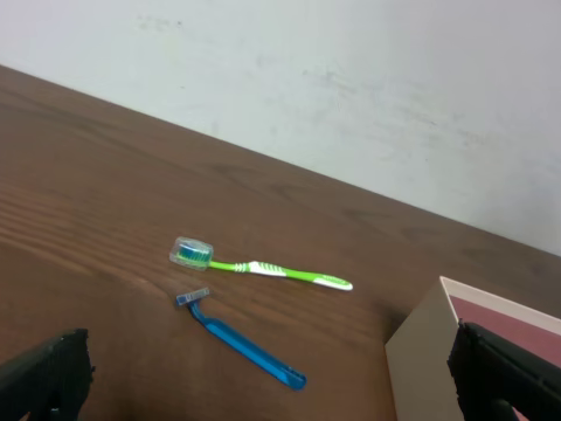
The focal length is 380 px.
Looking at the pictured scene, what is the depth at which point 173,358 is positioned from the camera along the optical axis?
0.869ft

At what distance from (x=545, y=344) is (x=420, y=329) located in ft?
0.393

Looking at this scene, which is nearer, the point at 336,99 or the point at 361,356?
the point at 361,356

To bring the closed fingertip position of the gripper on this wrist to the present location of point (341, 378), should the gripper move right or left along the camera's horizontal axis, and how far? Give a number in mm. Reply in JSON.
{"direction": "right", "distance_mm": 54}

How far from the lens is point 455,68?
54.7 centimetres

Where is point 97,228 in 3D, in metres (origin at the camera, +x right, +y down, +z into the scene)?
(-0.170, 0.017, 0.343)

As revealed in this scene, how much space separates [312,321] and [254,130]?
1.121 feet

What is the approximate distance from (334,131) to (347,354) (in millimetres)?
363

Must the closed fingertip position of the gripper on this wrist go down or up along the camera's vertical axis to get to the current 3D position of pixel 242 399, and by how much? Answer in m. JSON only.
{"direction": "down", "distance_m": 0.096}

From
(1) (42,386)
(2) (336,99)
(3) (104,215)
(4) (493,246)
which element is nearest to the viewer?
(1) (42,386)

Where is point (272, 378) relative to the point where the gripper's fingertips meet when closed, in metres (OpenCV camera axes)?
(-0.001, 0.090, 0.185)

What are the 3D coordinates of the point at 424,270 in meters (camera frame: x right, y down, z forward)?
(0.185, 0.078, 0.496)

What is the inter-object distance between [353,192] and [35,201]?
0.442 meters

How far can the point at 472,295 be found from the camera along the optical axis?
0.318 meters

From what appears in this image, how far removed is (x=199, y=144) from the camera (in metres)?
0.560

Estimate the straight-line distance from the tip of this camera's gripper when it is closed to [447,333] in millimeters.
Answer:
223

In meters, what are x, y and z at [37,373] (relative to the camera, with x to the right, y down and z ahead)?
(-0.048, 0.032, 0.072)

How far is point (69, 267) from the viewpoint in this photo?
0.971 feet

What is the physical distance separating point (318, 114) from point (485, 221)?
0.356 m

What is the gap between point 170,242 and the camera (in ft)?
1.195

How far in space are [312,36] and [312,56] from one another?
0.085ft

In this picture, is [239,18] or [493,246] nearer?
[239,18]

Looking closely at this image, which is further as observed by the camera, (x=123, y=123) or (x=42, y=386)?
(x=123, y=123)

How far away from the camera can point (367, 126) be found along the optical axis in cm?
59.0

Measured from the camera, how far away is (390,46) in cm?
53.3

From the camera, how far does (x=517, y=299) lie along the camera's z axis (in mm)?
518

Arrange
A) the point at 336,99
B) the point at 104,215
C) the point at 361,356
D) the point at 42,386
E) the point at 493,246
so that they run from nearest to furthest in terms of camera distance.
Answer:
1. the point at 42,386
2. the point at 361,356
3. the point at 104,215
4. the point at 336,99
5. the point at 493,246
